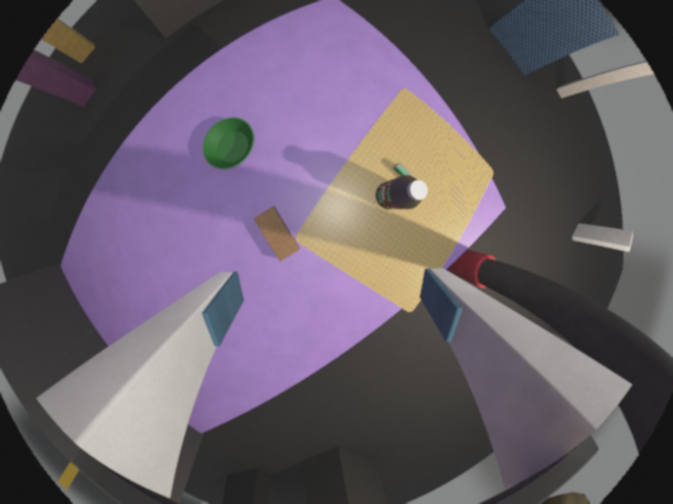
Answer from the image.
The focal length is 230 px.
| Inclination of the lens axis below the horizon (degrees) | 78° |
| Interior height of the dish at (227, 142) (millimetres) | 30 mm |
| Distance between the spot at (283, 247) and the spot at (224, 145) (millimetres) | 253 mm |
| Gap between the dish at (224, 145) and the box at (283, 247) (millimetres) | 105 mm |
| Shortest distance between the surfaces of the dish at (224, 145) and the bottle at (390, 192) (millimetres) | 261 mm |
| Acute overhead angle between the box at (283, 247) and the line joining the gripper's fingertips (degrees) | 61° |
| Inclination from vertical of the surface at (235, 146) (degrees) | 90° |
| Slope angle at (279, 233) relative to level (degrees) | 0° |
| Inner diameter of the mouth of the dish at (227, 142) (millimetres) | 105 mm |
